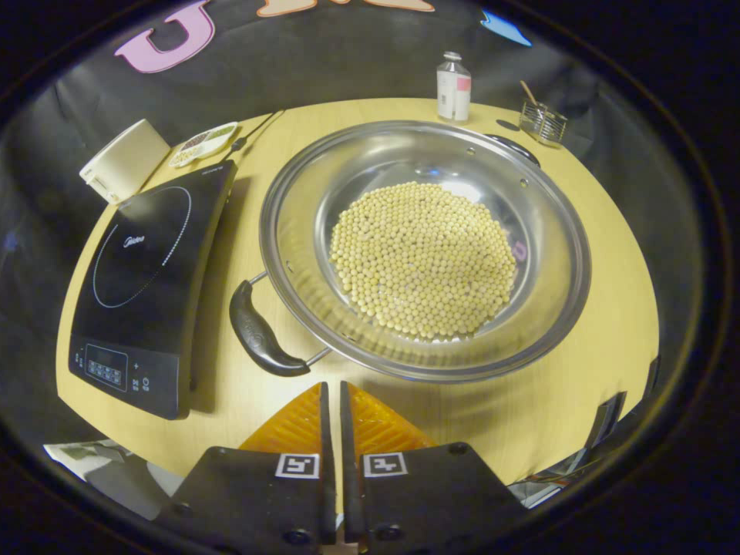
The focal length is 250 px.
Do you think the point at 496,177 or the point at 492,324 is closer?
the point at 492,324

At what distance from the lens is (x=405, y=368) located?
0.466 feet

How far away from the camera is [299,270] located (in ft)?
0.62

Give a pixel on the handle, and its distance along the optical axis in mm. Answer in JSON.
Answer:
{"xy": [257, 333], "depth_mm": 138}

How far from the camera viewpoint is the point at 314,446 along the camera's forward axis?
0.243 ft

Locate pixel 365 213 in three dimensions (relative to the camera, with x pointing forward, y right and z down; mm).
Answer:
(262, -3, -80)

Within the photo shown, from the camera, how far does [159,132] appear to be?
37.7cm

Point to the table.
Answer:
[606,254]

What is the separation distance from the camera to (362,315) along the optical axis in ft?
0.69

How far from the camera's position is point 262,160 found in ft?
1.13

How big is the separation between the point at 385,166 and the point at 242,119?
0.48 meters

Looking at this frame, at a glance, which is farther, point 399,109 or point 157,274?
point 399,109

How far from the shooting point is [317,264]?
22.4 centimetres

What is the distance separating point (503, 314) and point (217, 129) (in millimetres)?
694

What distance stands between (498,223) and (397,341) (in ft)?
0.59

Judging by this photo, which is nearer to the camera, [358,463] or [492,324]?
[358,463]

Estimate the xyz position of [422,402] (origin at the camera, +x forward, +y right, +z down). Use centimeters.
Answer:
(18.3, 4.9, 11.9)

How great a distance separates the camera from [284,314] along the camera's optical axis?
0.23 metres

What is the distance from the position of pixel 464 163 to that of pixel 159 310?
14.83 inches
